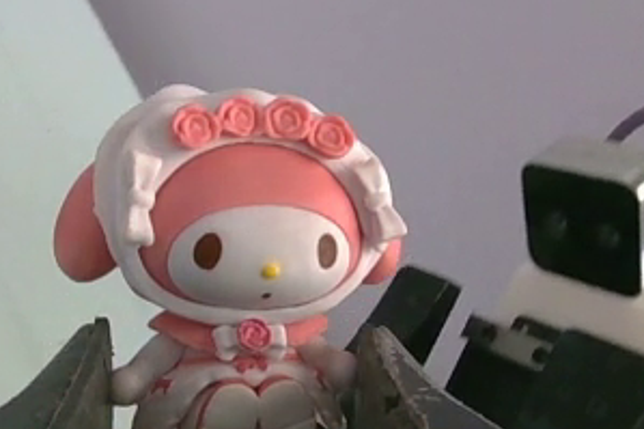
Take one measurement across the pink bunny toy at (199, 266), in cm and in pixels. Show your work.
Actual size ~ 5.1 cm
Endpoints: (55, 238), (344, 296)
Apparent size = sqrt((344 - 55)**2 + (296 - 238)**2) = 295 px
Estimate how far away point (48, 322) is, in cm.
52.4
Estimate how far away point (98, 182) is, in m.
0.134
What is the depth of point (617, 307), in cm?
25.8
